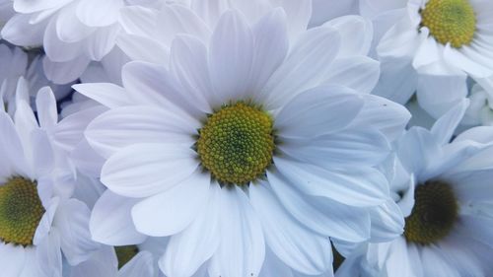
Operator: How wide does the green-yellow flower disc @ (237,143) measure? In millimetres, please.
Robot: 16 millimetres
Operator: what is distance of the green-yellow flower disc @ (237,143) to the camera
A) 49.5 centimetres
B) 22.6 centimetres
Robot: B
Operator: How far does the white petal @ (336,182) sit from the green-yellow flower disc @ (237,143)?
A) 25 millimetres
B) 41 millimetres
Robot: A
